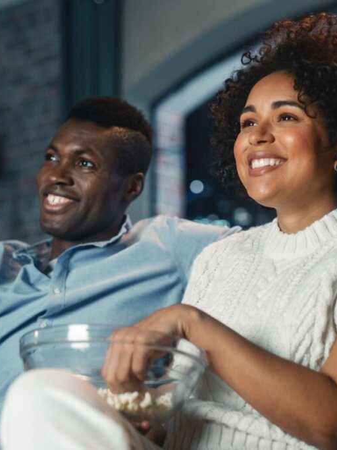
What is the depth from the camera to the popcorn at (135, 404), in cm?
105.5
